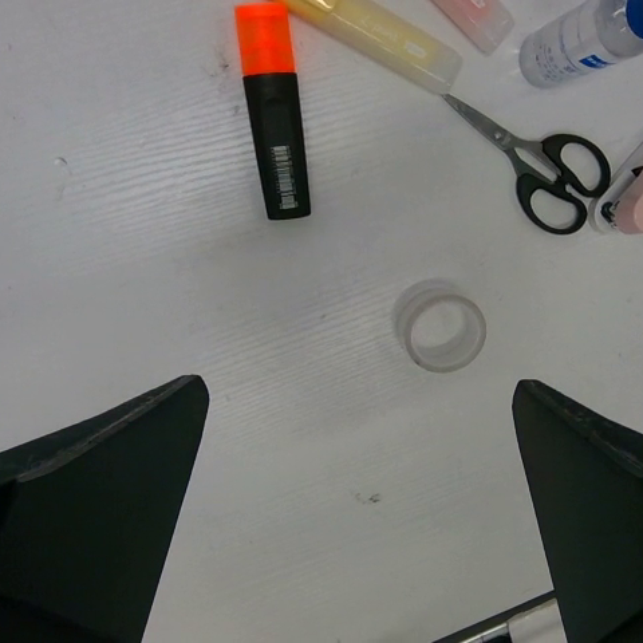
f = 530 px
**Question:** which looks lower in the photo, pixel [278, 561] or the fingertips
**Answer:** Pixel [278, 561].

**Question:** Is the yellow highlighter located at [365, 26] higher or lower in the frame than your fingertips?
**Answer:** Higher.

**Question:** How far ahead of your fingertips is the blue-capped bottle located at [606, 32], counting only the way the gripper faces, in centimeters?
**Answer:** 16.2 cm.

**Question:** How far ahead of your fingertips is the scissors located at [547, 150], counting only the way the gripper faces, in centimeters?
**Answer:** 19.8 cm.

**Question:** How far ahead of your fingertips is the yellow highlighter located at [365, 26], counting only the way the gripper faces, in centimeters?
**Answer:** 20.9 cm.

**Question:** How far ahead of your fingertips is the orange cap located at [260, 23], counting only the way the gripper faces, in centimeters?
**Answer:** 19.4 cm.

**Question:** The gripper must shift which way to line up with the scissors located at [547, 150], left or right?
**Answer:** Right.

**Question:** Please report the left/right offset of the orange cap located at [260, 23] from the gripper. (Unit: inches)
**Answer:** 2.1 in to the left.

